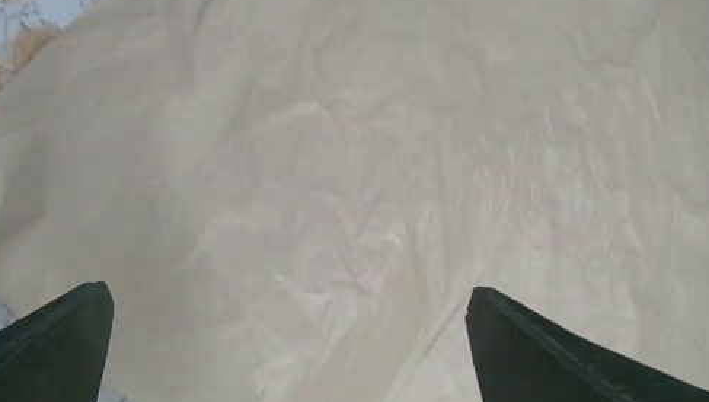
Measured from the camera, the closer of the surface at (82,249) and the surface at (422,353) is the surface at (82,249).
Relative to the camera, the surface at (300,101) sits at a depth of 339 mm.
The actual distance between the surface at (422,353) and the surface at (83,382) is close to 249 mm.
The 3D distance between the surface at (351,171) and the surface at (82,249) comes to 146 mm.
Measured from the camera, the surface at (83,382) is 125 mm away.
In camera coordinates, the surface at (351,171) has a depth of 346 mm.
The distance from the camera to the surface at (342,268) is 337 mm.
